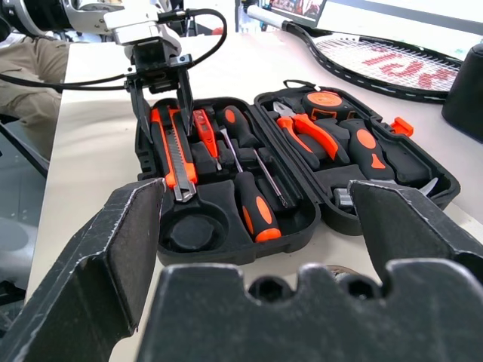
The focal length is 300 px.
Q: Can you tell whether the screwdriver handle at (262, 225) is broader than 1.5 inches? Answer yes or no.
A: no
